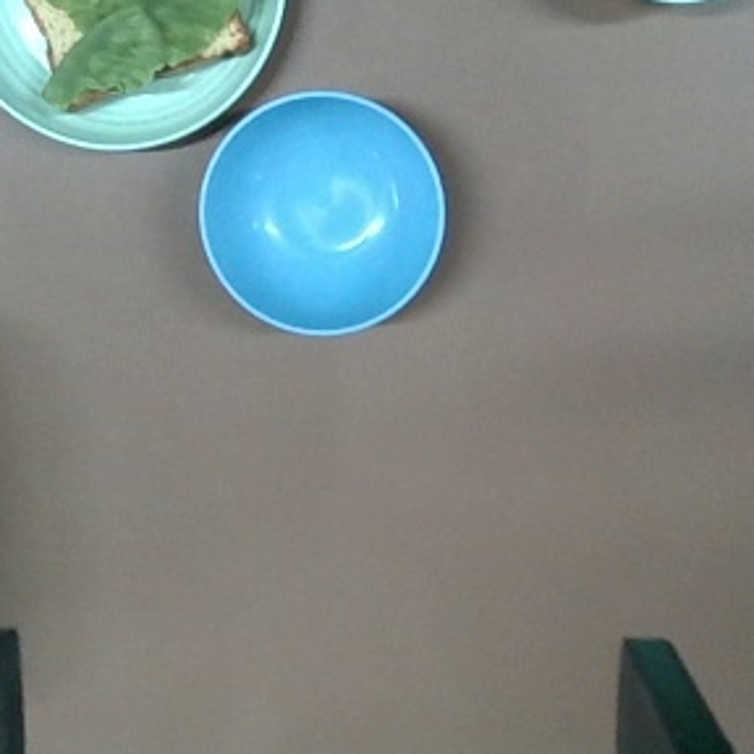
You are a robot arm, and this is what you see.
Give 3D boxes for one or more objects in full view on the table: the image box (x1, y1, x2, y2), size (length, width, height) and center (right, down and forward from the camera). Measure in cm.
1. blue bowl: [199, 89, 445, 335]; [13.3, 13.2, 4.4]; [-3.0, -9.5, 58.4] cm

